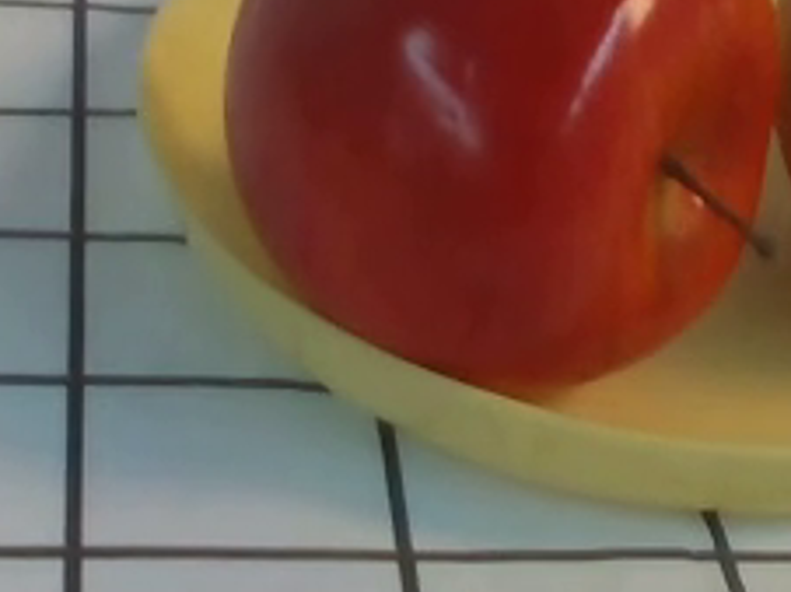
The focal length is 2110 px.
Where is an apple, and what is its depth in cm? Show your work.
Position in the image: (498, 26)
Endpoints: (232, 34), (765, 167)
Size in pixels = √((765 - 232)² + (167 - 34)²) = 549 px
True size ≈ 8.1 cm
Depth = focal length · true size / size in pixels = 2110 · 8.1 / 549 = 31.1 cm
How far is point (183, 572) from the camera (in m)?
0.303
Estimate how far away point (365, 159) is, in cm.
29.5
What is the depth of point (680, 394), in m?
0.341
